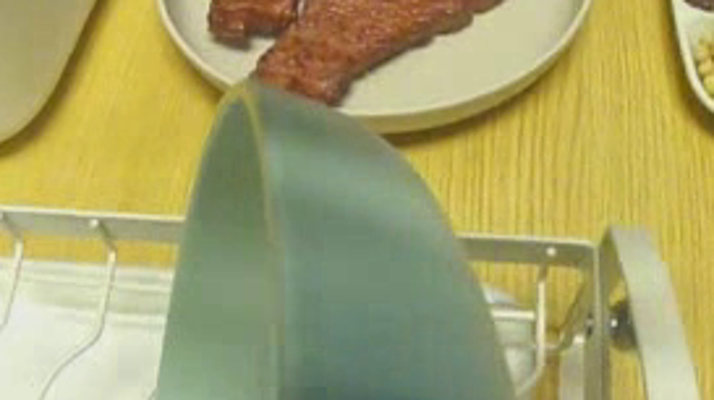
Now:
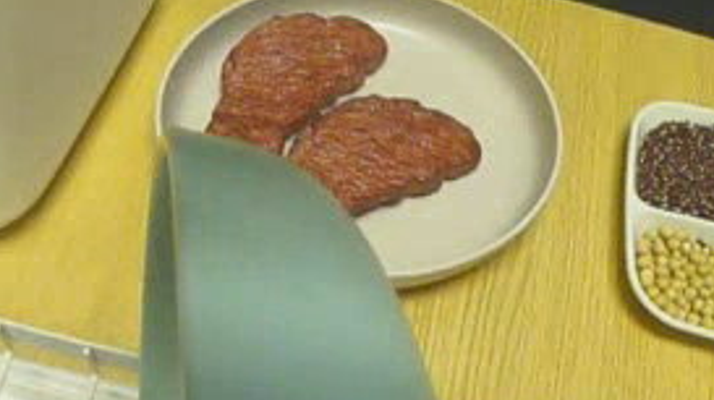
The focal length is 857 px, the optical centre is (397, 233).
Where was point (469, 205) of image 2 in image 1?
[506, 32]
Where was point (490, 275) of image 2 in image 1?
[540, 101]
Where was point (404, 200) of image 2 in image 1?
[435, 37]
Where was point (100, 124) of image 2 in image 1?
[103, 20]
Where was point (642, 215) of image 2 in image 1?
[694, 22]
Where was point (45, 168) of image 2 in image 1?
[52, 70]
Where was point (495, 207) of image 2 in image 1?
[535, 31]
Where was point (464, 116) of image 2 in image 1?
out of view
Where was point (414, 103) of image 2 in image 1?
out of view
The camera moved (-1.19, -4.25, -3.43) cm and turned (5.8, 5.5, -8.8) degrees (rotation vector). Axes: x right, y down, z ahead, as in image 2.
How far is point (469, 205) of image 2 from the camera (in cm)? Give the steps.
Match in image 1: (506, 32)
Lens distortion: too large to triangulate
Estimated depth ≈ 41.7 cm
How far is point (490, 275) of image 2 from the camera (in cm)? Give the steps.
Match in image 1: (540, 101)
Lens distortion: too large to triangulate
Estimated depth ≈ 40.6 cm
